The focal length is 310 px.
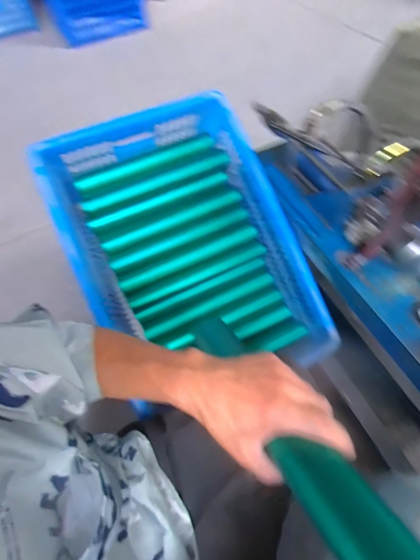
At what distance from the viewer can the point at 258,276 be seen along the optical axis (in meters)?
0.840

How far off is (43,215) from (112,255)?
2.680 ft

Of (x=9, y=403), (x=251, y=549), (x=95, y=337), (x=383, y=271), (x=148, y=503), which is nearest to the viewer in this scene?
(x=9, y=403)

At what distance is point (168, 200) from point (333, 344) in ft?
1.730

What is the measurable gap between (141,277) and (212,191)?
0.288 meters

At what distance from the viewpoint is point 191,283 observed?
771mm

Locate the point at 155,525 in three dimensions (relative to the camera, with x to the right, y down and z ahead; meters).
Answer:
(-0.077, 0.342, 0.431)

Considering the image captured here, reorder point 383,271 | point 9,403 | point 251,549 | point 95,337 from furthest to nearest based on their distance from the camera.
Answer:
1. point 251,549
2. point 383,271
3. point 95,337
4. point 9,403

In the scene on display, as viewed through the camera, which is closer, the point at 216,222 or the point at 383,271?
the point at 383,271

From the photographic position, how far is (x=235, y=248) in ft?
2.573

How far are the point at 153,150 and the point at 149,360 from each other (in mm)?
639

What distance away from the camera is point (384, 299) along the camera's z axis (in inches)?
22.80

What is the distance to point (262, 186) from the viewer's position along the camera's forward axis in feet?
2.368

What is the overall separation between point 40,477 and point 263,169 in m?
0.740

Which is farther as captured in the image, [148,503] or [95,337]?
[148,503]

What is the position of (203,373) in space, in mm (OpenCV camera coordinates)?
(-6, 88, 289)

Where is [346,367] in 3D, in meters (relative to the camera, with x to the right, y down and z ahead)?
(0.379, 0.242, 0.854)

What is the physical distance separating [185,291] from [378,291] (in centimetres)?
43.2

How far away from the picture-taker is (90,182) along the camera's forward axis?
0.764 meters

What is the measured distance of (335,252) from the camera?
24.86 inches

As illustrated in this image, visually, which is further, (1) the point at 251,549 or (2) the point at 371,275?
(1) the point at 251,549

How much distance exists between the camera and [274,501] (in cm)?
72.4

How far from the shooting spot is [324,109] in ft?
2.064
